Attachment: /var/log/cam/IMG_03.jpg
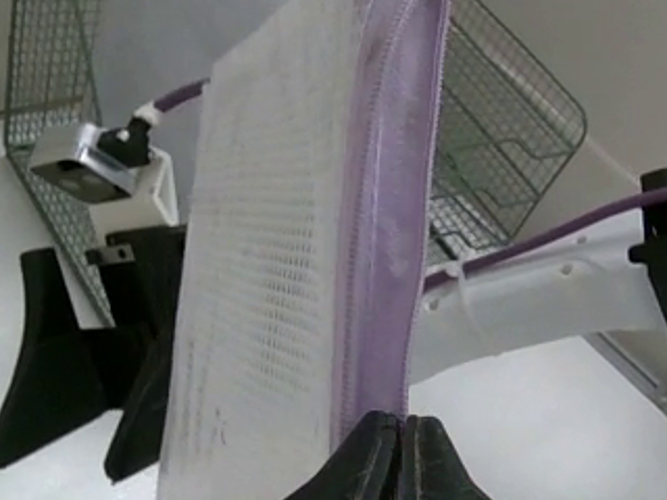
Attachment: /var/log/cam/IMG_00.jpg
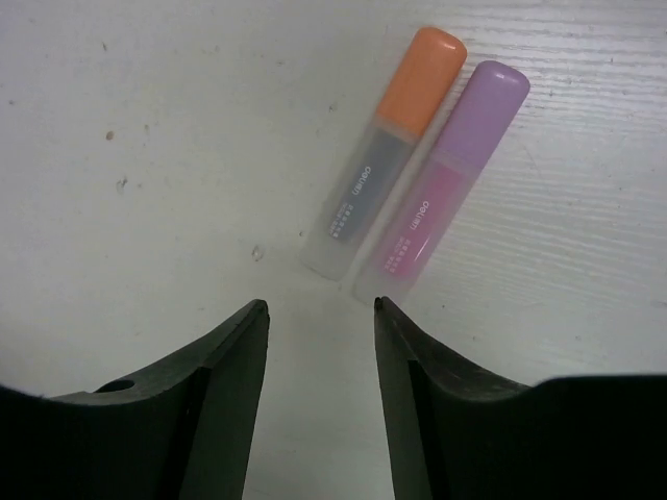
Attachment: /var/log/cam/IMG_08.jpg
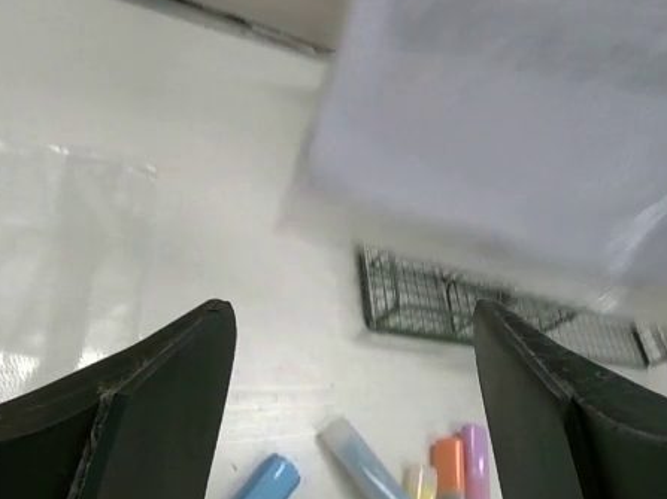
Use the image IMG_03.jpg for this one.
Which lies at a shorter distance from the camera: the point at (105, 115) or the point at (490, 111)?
the point at (105, 115)
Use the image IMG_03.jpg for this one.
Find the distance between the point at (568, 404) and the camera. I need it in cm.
83.5 cm
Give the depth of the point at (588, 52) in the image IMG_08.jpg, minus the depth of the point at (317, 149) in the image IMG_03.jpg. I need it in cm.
5.8 cm
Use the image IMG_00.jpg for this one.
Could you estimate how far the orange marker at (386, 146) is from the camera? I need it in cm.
18.0 cm
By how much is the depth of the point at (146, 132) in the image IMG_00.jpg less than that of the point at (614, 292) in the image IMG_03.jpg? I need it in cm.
21.2 cm
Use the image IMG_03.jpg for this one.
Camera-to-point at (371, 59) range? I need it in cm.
16.1 cm
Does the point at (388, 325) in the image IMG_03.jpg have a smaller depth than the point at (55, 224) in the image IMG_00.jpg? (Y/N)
Y
